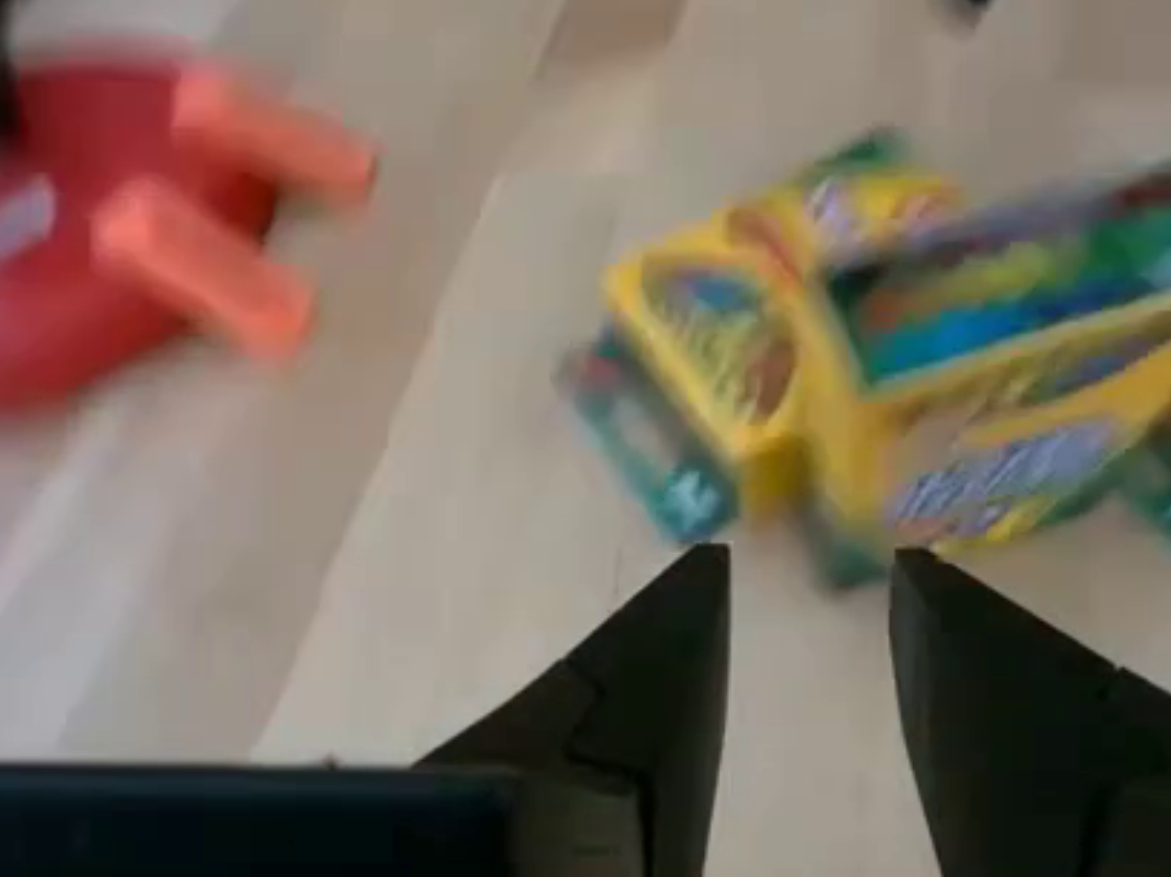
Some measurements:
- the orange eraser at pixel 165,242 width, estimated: 3 centimetres
